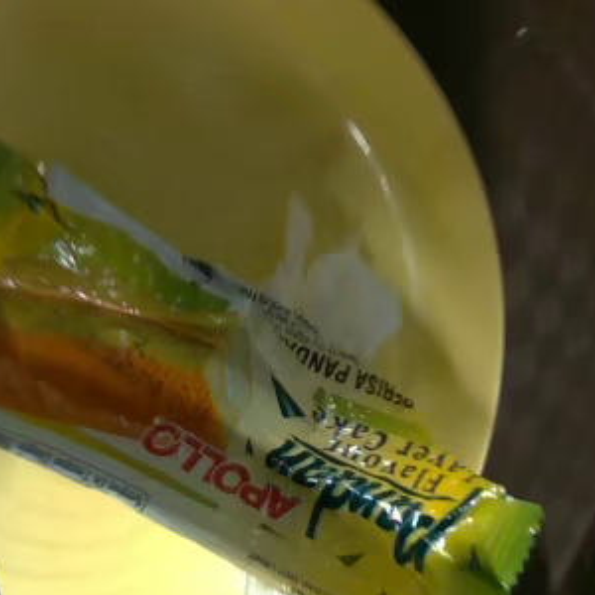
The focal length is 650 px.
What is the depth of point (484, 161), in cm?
16.7
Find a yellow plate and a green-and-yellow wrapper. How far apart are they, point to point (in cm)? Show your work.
Yellow plate: at (217, 106), depth ≈ 12.4 cm
Green-and-yellow wrapper: at (30, 326), depth ≈ 11.1 cm
Difference across the image ≈ 5.3 cm
Depth difference = 12.4 - 11.1 = 1.3 cm
Distance = √(difference across the image² + depth difference²) = √(5.3² + 1.3²) = 5.5 cm
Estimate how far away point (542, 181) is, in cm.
17.8
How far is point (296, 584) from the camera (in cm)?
11.8
